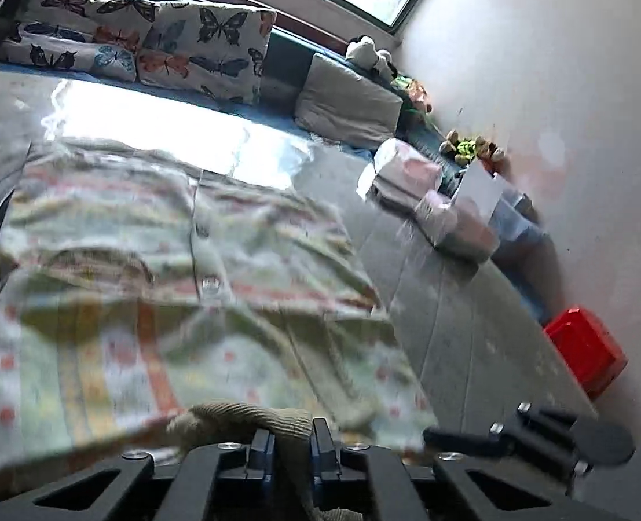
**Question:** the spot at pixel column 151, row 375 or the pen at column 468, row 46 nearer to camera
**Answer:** not visible

**Question:** Estimate depth: the spot at pixel column 561, row 308. Round it.
**Answer:** 1.8 metres

**Question:** hey which is further back, the spot at pixel column 540, row 317 or the spot at pixel column 49, row 248
**Answer:** the spot at pixel column 540, row 317

**Question:** Tell me if the pale green floral buttoned garment at column 186, row 276 is beyond 0.1 metres from the camera. (Y/N)
**Answer:** Y

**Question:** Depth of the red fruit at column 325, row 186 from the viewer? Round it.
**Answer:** can't see any red fruit

**Question:** The spot at pixel column 522, row 8 is how far from the box at column 452, row 205? Round it.
**Answer:** 2.3 metres

